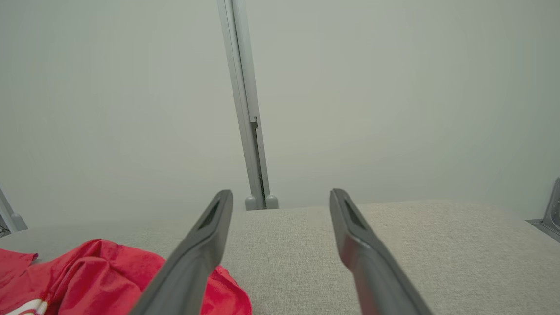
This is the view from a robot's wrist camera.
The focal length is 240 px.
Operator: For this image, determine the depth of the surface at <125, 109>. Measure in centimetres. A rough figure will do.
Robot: approx. 74 centimetres
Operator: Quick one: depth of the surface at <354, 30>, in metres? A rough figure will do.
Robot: approx. 0.64 metres
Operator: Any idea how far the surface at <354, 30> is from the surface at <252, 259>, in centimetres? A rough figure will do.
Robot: approx. 61 centimetres
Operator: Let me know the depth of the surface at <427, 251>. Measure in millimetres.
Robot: approx. 309 millimetres
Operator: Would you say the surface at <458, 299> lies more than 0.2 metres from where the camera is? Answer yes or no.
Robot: yes
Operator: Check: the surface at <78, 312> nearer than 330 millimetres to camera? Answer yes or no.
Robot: yes
